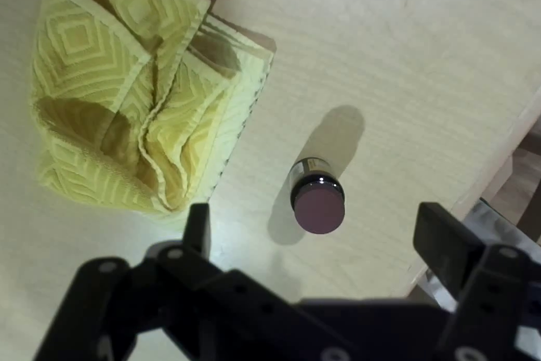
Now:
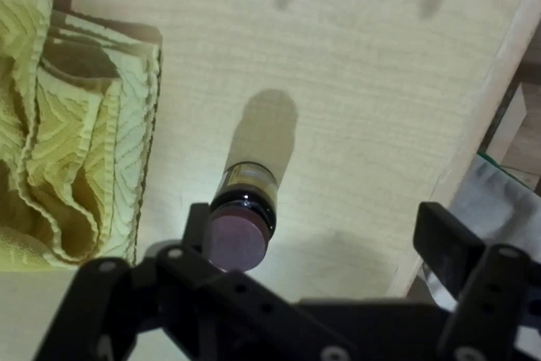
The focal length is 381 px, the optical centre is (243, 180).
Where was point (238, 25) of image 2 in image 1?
[337, 52]
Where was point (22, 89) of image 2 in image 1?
[161, 63]
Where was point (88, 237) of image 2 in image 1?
[180, 192]
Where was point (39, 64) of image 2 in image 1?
[187, 48]
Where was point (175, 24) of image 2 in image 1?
[289, 41]
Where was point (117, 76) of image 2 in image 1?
[240, 70]
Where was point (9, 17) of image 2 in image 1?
[171, 8]
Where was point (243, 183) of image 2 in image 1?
[323, 171]
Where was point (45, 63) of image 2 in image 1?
[191, 48]
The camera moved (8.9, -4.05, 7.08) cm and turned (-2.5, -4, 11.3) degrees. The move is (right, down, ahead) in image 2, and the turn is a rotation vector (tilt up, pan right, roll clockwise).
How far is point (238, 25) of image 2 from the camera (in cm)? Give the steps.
In image 1: (337, 52)
Lens distortion: small
Without the rotation = (337, 52) rotated by (2.5, 4, -11.3) degrees = (338, 12)
Disparity in x = 338 − 238 = 100 px
Pixels from centre = 338 − 243 = 95 px
Depth = (focal length × move right − pixels from centre × move ahead) / disparity = (381 × 8.9 − 95 × 7.08) / 100 = (3390.9 − 672.6) / 100 = 2718.3 / 100 = 27.2 cm
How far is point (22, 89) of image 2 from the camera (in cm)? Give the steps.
In image 1: (161, 63)
Lens distortion: small
Without the rotation = (161, 63) rotated by (2.5, 4, -11.3) degrees = (165, 62)
Disparity in x = 165 − 22 = 143 px
Pixels from centre = 165 − 243 = -78 px
Depth = (focal length × move right − pixels from centre × move ahead) / disparity = (381 × 8.9 − (-78) × 7.08) / 143 = (3390.9 − (-552.24)) / 143 = 3943.14 / 143 = 27.6 cm
